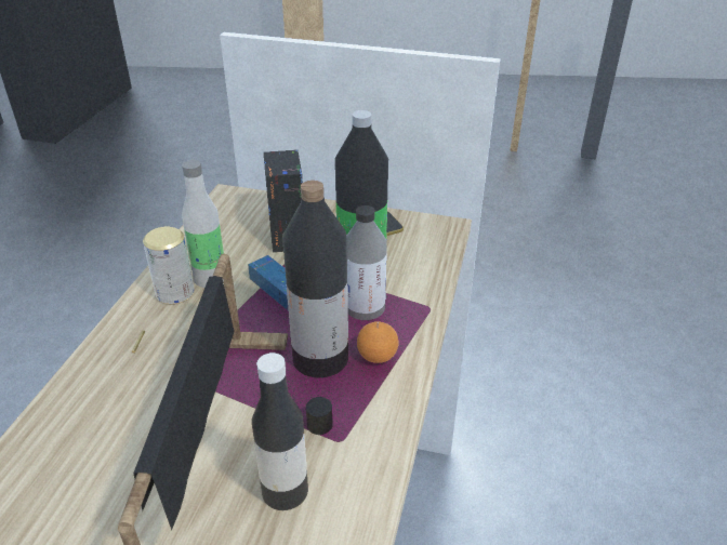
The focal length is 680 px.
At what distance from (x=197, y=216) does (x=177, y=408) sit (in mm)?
439

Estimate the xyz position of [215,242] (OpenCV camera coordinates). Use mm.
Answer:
(-253, -51, 1178)

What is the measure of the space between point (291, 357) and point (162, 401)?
0.328m

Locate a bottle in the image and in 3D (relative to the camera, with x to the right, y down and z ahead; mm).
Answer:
[279,438], at (-95, 189, 781)

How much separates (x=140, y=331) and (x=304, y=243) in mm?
391

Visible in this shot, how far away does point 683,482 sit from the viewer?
6.473 ft

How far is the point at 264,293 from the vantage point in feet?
3.969

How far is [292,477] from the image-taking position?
83.0 cm

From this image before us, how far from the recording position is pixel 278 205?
124.8cm

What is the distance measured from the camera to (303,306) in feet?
3.167

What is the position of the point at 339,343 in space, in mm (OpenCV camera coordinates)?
(-36, 106, 1021)

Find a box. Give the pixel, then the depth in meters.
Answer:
(281, 191), 1.232 meters

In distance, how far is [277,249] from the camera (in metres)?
1.305

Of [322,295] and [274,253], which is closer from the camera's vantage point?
[322,295]

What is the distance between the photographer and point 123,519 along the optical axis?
0.657m

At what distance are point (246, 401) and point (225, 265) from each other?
20.3 cm

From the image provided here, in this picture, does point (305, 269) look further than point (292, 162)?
No

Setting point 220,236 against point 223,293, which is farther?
point 220,236

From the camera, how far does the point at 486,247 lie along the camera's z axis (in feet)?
9.570
